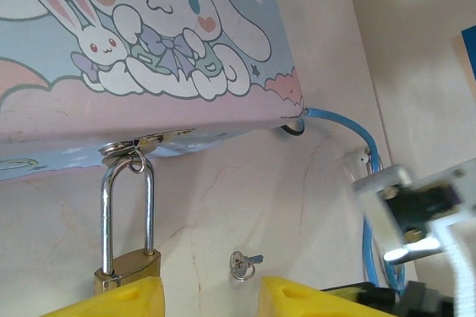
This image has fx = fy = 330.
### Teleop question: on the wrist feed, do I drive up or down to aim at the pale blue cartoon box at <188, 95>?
up

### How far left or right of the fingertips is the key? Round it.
right by 2 cm

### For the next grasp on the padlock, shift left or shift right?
left

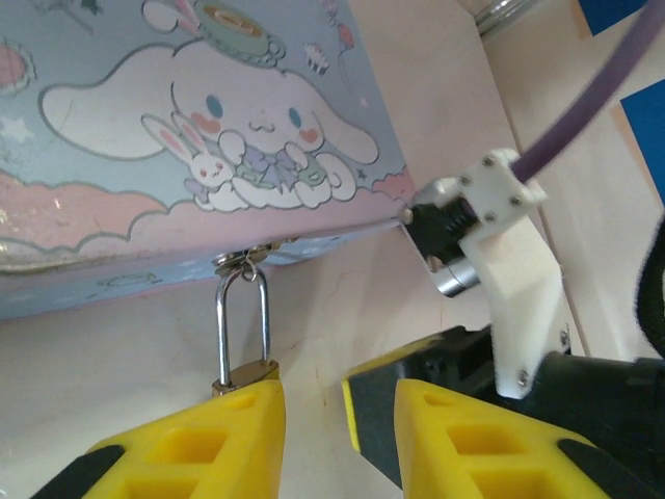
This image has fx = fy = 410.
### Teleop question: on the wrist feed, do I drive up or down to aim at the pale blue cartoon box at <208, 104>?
up

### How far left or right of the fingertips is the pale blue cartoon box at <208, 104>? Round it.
left by 4 cm

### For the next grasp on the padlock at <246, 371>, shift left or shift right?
left

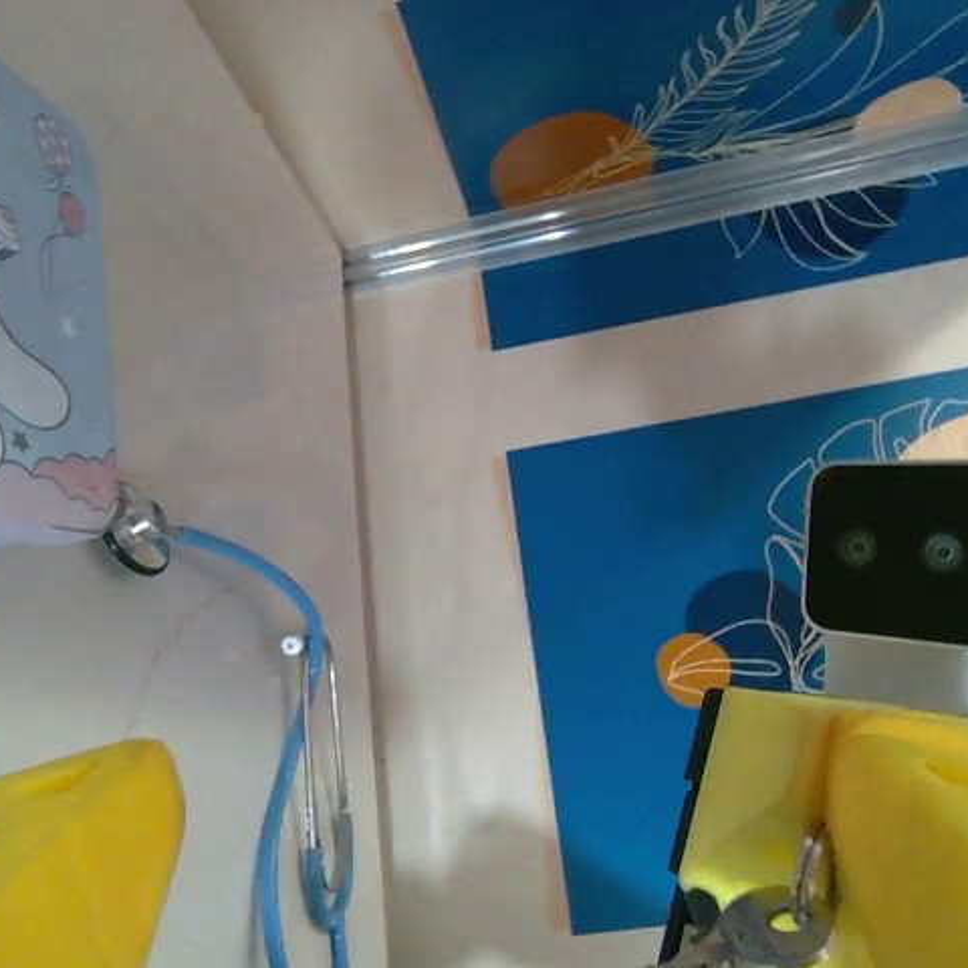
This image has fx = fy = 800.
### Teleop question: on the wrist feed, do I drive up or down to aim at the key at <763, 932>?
down

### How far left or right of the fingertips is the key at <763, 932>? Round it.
right by 4 cm

